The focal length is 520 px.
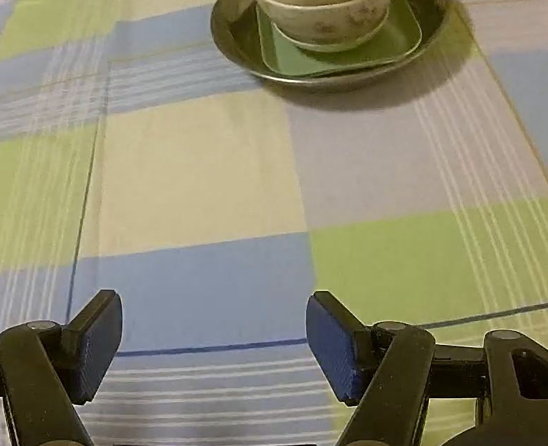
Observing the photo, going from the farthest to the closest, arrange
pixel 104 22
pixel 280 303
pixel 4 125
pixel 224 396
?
pixel 104 22 → pixel 4 125 → pixel 280 303 → pixel 224 396

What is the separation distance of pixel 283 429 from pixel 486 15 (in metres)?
0.388

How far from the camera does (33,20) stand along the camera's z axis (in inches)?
22.84

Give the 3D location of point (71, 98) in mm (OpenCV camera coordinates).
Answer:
(-197, -120, 475)

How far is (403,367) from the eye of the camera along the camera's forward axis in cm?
8.3

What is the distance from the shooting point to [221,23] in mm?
437

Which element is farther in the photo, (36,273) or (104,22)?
(104,22)

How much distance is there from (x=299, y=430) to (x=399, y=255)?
12.2 cm

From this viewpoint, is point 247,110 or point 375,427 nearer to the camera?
point 375,427

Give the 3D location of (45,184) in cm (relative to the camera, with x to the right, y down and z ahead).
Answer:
(-19.4, -3.1, 41.7)

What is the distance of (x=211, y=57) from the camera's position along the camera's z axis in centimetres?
46.4

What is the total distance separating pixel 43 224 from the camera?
392 millimetres

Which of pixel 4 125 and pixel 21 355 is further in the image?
pixel 4 125

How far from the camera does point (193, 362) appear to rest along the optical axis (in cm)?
30.9

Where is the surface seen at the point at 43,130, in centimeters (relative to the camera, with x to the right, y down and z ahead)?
(-21.7, -8.5, 45.6)

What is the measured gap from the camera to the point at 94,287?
35.2 centimetres

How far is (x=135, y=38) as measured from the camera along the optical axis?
0.508m

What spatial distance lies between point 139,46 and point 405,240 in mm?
336

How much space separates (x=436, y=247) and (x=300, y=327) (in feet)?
0.324

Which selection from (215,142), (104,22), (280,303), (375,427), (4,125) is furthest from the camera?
(104,22)

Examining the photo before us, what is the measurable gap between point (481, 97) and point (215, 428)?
303 millimetres

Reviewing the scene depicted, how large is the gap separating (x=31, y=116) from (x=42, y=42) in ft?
0.440

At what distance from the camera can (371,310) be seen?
0.307m
